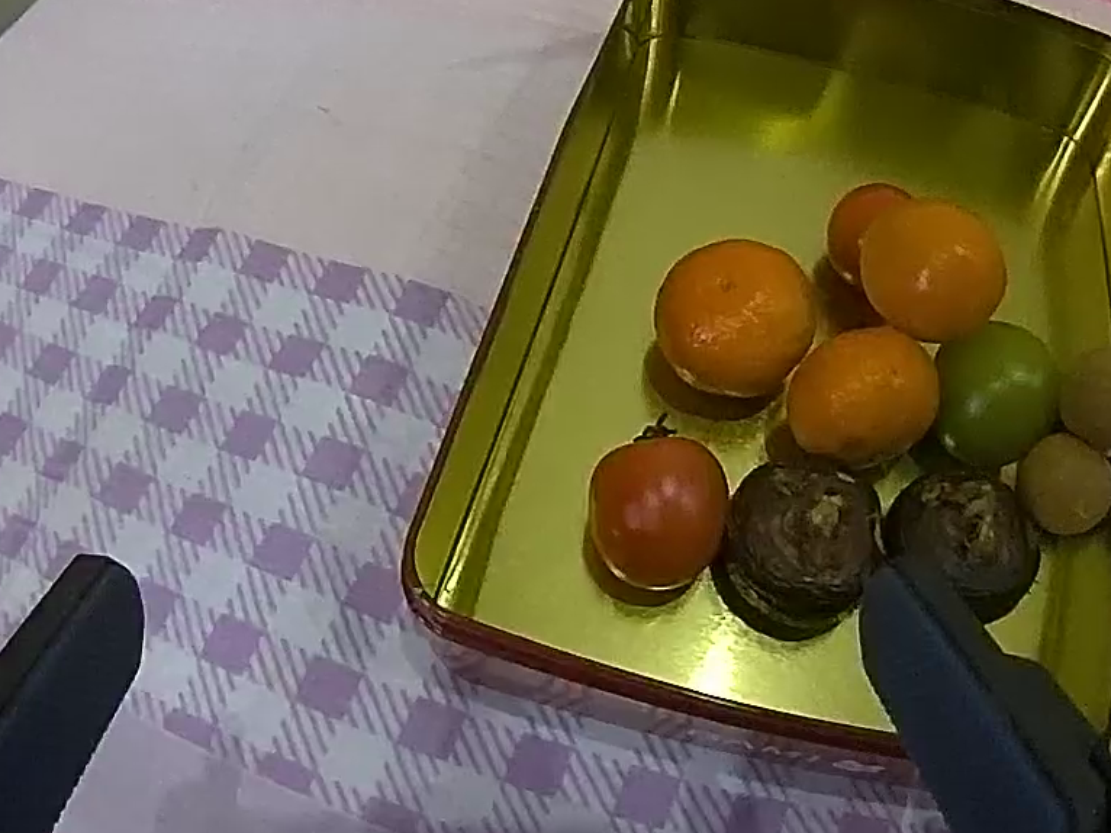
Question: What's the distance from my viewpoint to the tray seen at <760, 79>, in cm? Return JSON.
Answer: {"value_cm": 29.7}

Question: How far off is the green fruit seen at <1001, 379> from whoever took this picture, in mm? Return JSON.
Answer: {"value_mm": 193}

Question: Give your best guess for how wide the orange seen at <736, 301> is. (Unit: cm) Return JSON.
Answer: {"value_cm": 4.0}

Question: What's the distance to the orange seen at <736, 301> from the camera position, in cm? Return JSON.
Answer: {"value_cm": 21.0}

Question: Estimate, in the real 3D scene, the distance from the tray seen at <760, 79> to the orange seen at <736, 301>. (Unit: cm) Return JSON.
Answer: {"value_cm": 12.1}

